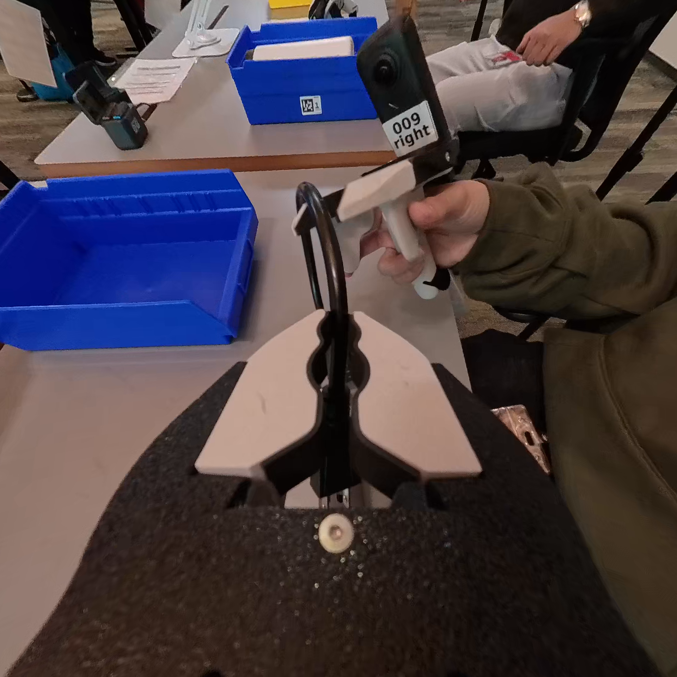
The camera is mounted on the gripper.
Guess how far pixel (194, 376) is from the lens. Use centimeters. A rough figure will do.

33

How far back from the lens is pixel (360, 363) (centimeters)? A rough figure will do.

10

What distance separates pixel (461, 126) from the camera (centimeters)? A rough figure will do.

90

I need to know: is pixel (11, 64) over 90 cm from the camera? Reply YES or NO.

YES

